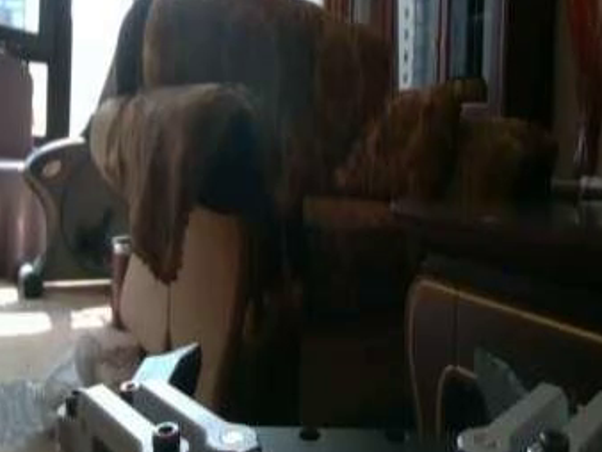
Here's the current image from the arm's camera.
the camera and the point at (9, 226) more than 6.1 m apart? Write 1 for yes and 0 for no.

0

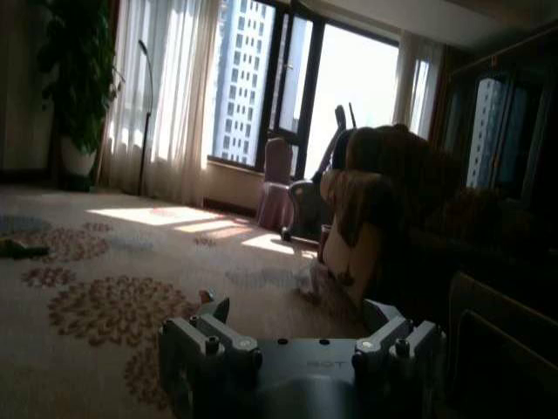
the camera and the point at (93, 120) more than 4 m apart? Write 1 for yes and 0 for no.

0

